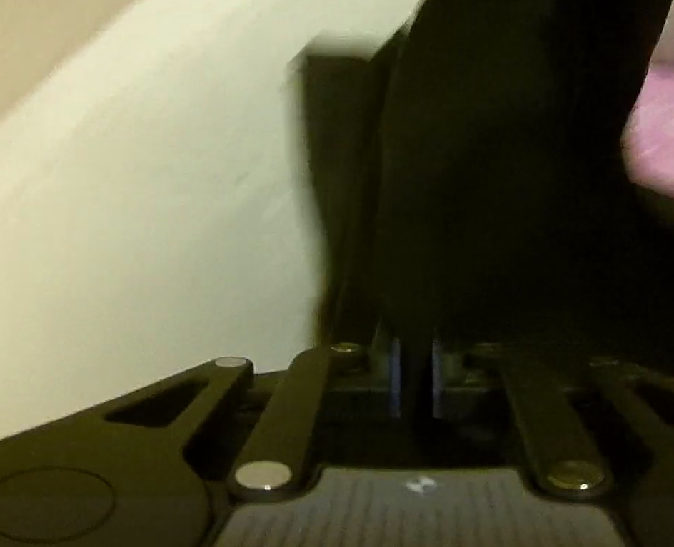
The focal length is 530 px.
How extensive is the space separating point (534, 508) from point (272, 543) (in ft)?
0.102

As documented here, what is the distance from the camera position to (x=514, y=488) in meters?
0.062

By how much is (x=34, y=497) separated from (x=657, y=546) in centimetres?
7.5

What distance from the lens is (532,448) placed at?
0.223 feet

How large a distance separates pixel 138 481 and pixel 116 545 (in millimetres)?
12

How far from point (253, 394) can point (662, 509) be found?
70 millimetres

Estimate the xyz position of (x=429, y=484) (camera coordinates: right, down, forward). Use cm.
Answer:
(1.1, 2.8, 6.5)

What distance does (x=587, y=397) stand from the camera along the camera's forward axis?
82 mm

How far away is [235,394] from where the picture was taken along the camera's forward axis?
0.306 feet

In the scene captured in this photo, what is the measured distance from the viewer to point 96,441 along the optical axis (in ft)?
0.234

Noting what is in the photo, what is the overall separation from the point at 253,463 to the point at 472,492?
0.096 feet

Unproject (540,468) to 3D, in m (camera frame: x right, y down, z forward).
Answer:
(0.026, 0.026, 0.063)

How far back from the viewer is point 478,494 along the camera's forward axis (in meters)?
0.062

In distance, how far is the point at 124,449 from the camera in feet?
0.230

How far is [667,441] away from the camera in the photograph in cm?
6.3

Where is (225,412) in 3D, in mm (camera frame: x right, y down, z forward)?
(-19, 24, 88)

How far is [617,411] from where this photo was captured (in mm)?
73
